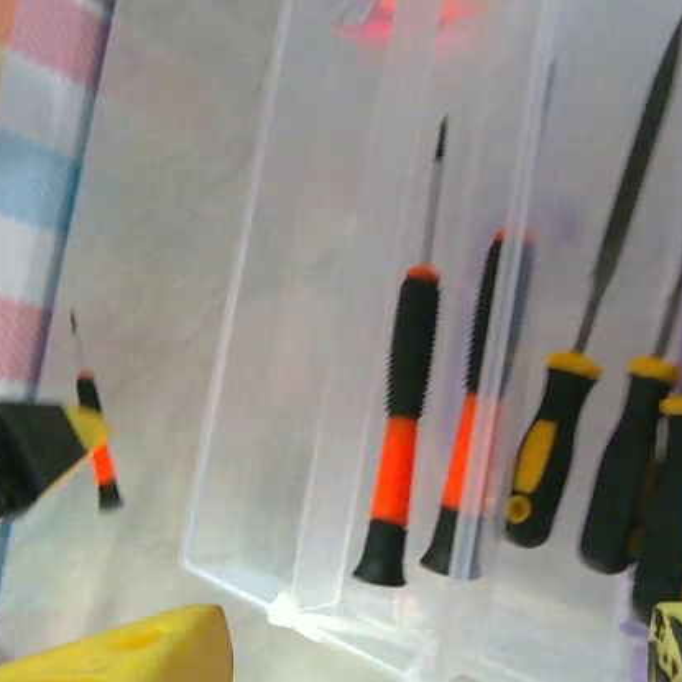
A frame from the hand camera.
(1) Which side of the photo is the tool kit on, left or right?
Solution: Right.
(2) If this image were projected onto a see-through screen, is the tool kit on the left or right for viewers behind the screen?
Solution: Left.
